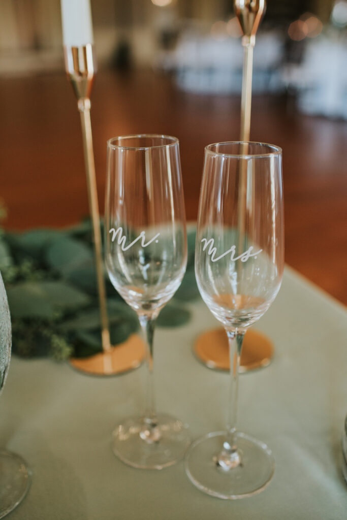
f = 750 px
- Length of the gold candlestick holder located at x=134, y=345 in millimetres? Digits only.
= 281
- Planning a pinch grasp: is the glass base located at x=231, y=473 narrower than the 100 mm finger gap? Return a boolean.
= true
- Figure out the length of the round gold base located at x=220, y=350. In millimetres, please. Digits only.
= 69
